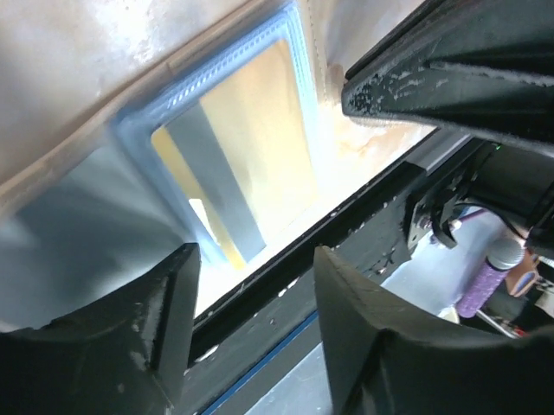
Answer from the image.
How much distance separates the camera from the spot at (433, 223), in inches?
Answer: 13.1
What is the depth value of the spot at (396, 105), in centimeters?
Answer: 14.3
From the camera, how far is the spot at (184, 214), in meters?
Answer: 0.145
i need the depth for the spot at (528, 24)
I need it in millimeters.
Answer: 110
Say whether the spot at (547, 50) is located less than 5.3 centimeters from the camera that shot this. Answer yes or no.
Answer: no
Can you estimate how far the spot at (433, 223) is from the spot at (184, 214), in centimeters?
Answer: 25.4
